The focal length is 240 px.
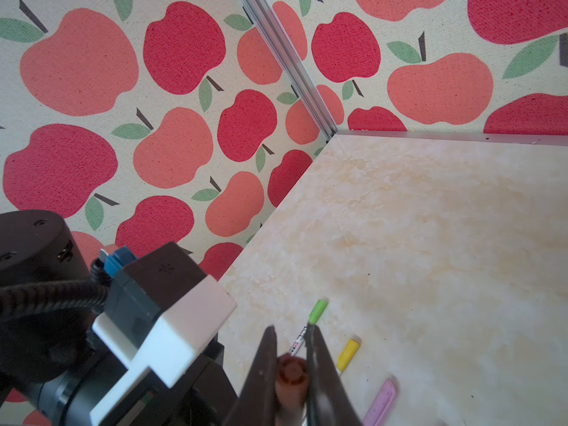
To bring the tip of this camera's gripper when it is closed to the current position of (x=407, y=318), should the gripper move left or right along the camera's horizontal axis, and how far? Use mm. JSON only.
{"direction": "right", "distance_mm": 163}

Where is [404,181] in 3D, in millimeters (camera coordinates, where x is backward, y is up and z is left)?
(-443, 57, -230)

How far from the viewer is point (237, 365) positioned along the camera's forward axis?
0.446 metres

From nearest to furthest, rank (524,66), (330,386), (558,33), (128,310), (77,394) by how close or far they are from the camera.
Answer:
1. (330,386)
2. (128,310)
3. (77,394)
4. (558,33)
5. (524,66)

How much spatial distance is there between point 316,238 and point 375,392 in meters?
0.263

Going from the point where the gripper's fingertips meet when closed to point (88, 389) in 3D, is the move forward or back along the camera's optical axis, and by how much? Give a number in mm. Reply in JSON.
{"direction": "forward", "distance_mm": 50}

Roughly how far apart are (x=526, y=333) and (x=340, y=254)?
0.249 m

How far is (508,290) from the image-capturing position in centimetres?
26.8

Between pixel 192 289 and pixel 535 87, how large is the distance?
494 millimetres

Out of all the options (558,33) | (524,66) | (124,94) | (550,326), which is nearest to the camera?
(550,326)

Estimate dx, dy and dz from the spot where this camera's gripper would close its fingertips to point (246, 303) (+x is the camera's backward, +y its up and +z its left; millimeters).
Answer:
(-423, -133, 81)

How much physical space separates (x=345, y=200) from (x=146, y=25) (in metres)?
0.525

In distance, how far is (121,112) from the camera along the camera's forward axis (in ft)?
1.595

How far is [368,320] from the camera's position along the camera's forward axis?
347mm

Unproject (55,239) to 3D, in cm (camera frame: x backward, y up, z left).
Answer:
(-13.6, -1.3, 12.6)

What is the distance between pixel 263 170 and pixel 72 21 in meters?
0.459

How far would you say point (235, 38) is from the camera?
1.836ft

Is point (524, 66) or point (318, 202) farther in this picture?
point (318, 202)

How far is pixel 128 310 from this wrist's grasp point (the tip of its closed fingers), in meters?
0.066

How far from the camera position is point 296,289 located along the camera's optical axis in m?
0.459

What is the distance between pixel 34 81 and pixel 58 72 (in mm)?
38

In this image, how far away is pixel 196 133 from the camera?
569 mm

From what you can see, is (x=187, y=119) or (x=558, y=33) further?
(x=187, y=119)

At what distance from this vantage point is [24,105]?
417mm

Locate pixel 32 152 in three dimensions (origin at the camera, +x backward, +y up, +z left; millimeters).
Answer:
(-438, 104, 452)

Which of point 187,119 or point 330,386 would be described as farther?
point 187,119

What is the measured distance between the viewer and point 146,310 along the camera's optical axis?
0.097 metres
